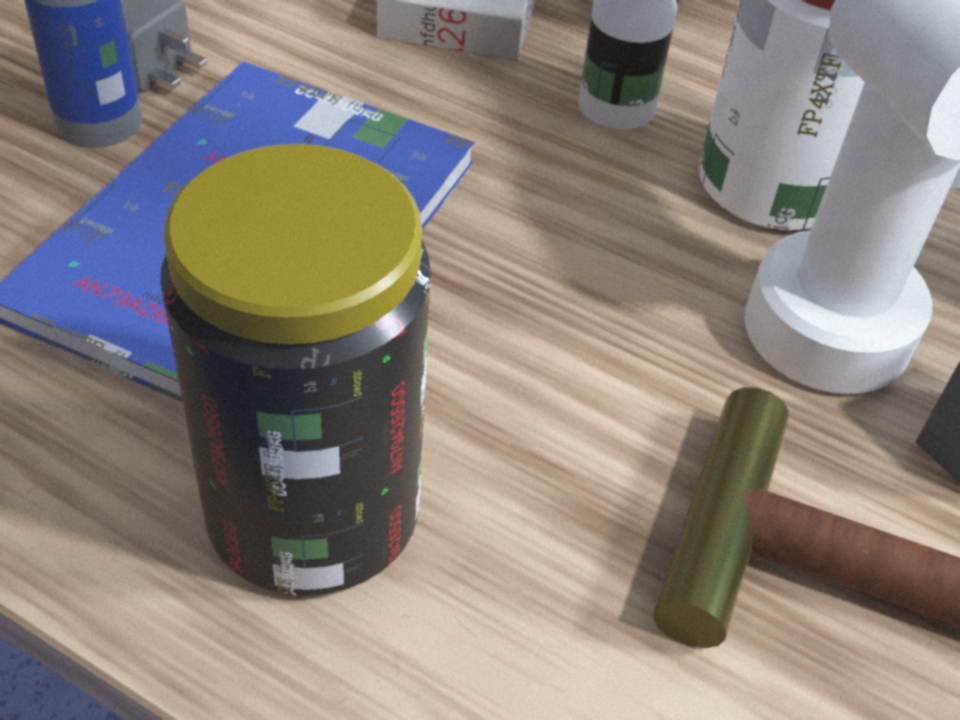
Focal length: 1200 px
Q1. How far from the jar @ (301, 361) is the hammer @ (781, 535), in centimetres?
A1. 20.6 cm.

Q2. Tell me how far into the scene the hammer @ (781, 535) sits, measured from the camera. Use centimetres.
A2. 45.0 cm.

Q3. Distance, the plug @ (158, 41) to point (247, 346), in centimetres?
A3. 34.4 cm.

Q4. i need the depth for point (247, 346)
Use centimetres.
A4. 34.4 cm.

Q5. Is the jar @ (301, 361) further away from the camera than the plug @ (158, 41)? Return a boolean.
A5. False

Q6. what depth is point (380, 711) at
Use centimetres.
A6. 41.6 cm.

